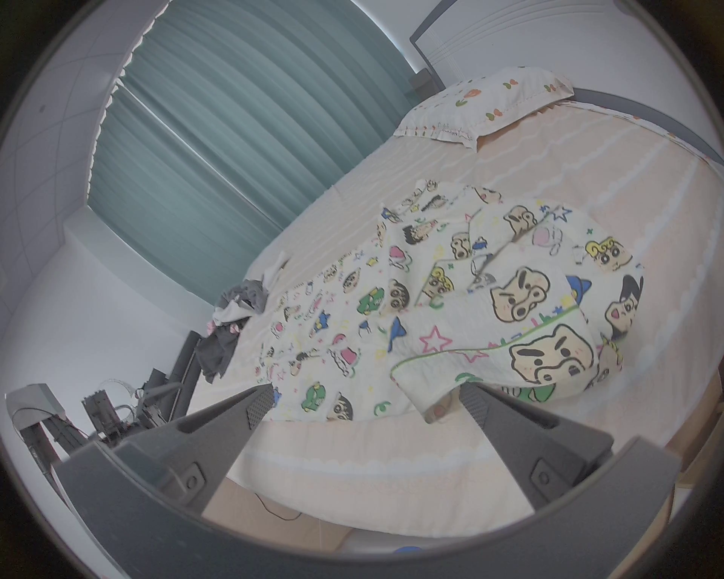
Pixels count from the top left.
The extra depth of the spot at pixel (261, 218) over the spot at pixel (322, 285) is 113.4 cm.
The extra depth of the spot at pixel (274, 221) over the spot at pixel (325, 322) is 125.1 cm.
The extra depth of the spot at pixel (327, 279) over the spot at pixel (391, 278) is 16.2 cm.
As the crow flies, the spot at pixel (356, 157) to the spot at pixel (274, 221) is 88.7 cm.
